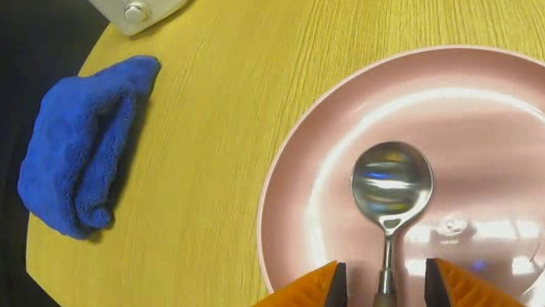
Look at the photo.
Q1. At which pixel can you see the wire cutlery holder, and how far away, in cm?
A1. There isn't a wire cutlery holder in this view.

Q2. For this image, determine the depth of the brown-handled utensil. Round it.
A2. This image doesn't seem to have a brown-handled utensil in it.

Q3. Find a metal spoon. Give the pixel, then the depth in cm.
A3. (x=391, y=182), 17 cm

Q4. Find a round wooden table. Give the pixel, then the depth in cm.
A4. (x=212, y=88), 29 cm

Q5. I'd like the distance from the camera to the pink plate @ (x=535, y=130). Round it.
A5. 14 cm

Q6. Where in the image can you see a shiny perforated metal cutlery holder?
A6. I don't see a shiny perforated metal cutlery holder.

